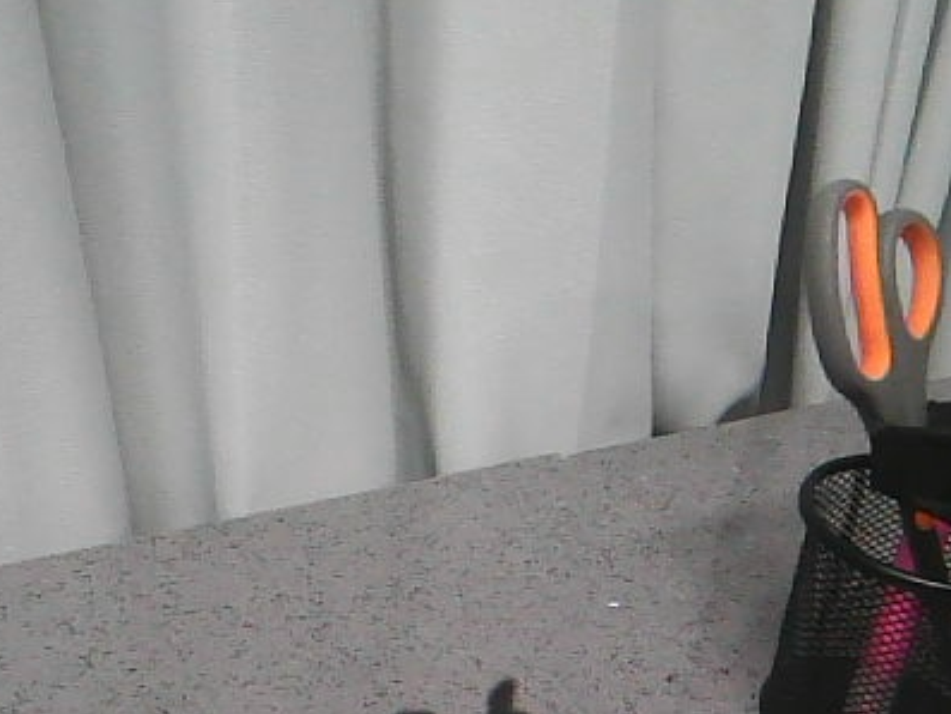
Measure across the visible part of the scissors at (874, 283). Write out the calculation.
True size ≈ 7.2 cm
Edges: (874, 202), (874, 427)
Size in the image = 427 - 202 = 225 px
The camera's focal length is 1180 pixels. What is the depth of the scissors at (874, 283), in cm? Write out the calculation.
Distance = focal length · true size / size in the image = 1180 · 7.2 / 225 = 37.8 cm
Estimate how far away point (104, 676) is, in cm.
44.9
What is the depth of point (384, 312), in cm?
55.8
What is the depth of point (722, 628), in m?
0.500
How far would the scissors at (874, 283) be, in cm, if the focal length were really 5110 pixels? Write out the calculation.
Distance = focal length · true size / size in the image = 5110 · 7.2 / 225 = 163.5 cm
